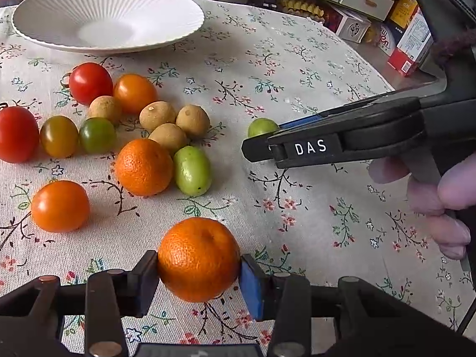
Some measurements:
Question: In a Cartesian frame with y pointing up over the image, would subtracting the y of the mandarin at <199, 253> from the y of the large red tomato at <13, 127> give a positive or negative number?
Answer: Positive.

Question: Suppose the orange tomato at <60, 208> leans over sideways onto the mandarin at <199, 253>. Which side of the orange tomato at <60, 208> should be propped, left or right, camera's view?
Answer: Right.

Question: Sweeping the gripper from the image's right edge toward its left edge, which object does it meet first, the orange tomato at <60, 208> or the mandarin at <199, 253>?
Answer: The mandarin.

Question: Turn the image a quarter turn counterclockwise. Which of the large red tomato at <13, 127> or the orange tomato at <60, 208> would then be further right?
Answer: The orange tomato.

